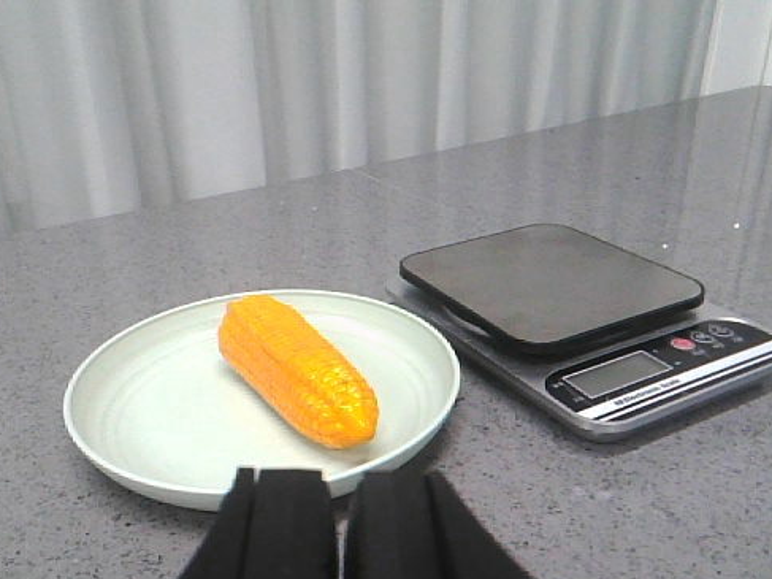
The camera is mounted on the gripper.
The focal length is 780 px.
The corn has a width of 43 mm.
